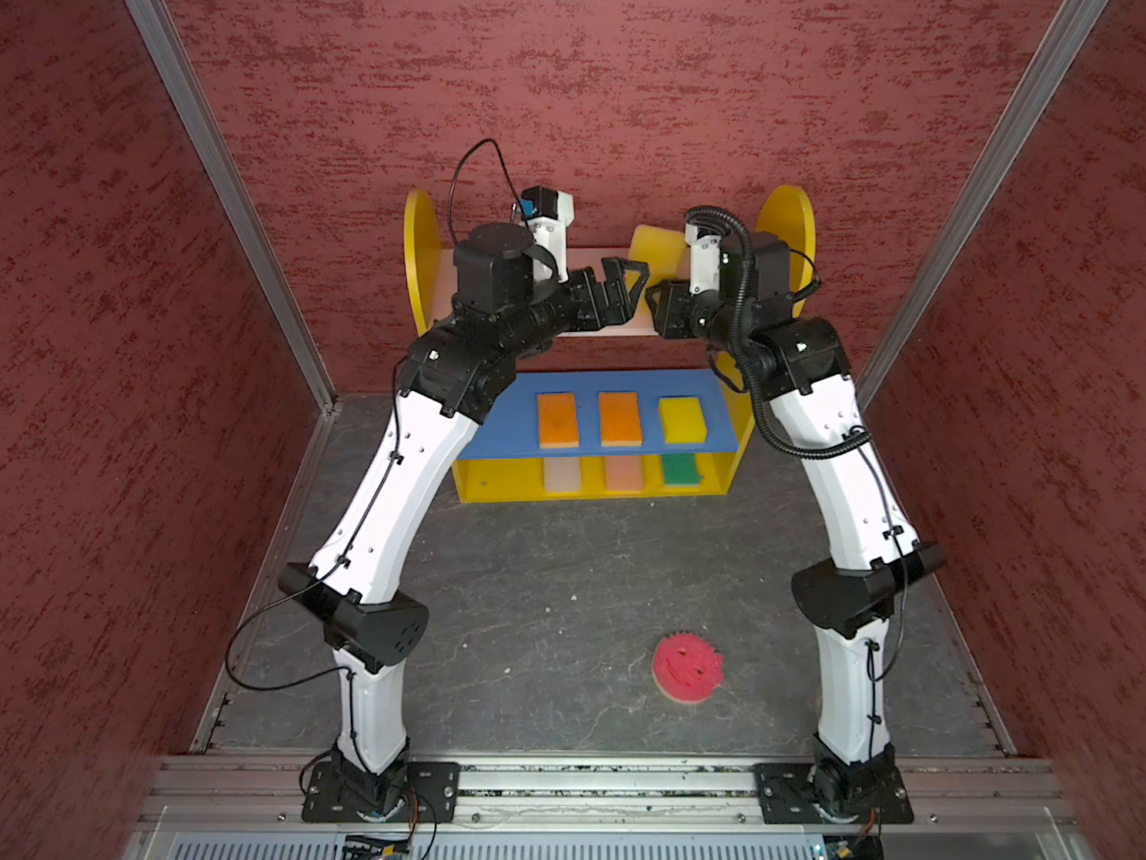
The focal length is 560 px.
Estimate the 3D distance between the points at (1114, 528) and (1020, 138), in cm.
58.3
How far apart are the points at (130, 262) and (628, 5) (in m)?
0.722
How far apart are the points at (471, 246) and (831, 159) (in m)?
0.700
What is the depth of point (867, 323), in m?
1.128
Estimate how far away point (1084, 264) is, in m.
0.734
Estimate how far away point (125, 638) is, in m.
0.702
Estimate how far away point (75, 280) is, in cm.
63.6
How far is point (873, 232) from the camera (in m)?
0.978
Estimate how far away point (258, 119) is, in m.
0.838
